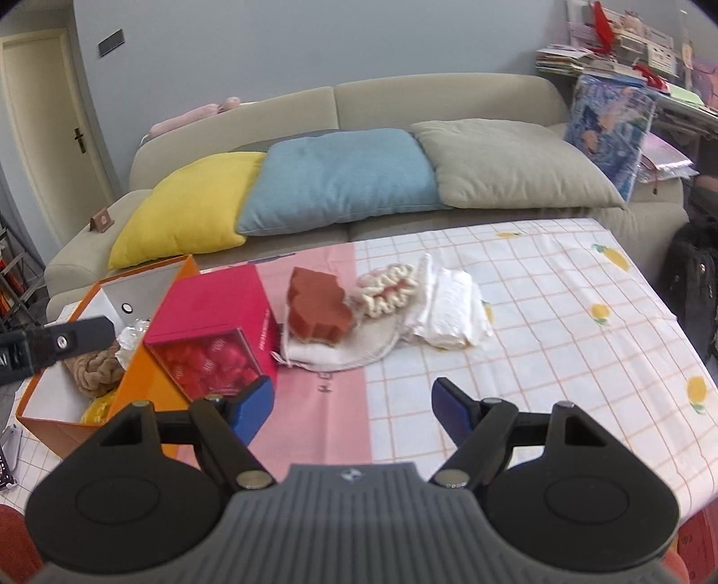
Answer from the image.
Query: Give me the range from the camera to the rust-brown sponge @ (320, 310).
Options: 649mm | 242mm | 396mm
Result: 396mm
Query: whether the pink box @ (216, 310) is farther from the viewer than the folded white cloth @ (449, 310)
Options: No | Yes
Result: No
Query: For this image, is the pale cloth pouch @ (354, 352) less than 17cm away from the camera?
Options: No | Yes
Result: No
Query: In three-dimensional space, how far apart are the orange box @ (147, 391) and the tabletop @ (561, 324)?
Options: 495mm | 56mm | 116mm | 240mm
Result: 495mm
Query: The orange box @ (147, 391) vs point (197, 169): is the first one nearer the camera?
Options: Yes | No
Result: Yes
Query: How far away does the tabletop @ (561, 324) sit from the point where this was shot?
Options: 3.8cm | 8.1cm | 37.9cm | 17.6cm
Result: 37.9cm
